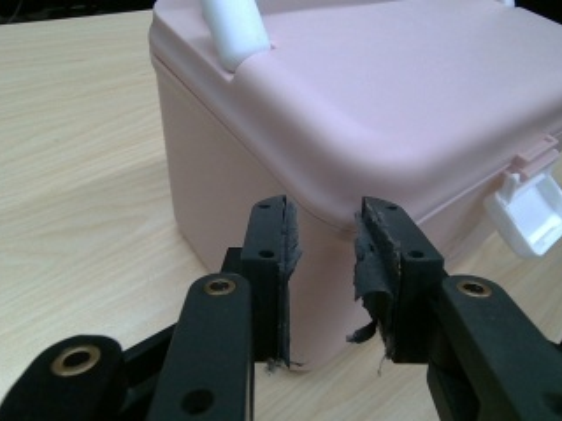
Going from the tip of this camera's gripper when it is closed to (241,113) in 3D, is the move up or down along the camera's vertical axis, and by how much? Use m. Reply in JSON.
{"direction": "up", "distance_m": 0.039}

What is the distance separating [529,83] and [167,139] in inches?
6.91

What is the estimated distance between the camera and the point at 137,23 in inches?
19.76

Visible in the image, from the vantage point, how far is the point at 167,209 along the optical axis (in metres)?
0.283

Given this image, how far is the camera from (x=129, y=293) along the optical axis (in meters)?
0.233

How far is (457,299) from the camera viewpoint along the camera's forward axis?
0.066 m

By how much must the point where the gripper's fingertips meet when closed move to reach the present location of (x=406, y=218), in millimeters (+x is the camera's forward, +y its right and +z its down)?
(-25, 16, -6)

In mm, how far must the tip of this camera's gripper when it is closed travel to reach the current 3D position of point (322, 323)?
64

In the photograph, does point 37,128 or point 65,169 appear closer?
point 65,169

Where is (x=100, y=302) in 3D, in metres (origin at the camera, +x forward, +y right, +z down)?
(0.226, -0.106, 0.054)

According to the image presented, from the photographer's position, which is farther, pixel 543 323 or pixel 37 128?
pixel 37 128

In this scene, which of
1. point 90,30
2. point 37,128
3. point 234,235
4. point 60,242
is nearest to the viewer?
point 234,235

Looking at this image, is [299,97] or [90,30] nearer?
[299,97]

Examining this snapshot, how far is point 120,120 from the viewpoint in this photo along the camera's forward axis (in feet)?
1.155

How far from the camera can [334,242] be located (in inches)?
4.25

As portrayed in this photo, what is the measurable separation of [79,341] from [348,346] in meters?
0.188

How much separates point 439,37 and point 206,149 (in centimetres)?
11.8

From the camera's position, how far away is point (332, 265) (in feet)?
0.396

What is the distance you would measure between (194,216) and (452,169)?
15.5 centimetres

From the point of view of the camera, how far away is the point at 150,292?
235 mm

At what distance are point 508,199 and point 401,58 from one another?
0.241 feet

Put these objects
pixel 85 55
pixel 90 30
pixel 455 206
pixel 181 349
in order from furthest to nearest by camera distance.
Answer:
pixel 90 30 > pixel 85 55 > pixel 455 206 > pixel 181 349

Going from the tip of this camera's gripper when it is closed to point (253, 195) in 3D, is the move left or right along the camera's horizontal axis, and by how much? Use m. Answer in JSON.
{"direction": "left", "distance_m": 0.024}

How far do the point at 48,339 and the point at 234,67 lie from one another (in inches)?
7.01

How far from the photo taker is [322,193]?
0.099 m

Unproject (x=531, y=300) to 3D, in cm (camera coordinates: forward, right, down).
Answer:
(26.5, 17.9, 6.5)

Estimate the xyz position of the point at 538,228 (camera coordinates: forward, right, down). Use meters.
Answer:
(0.163, 0.113, 0.008)
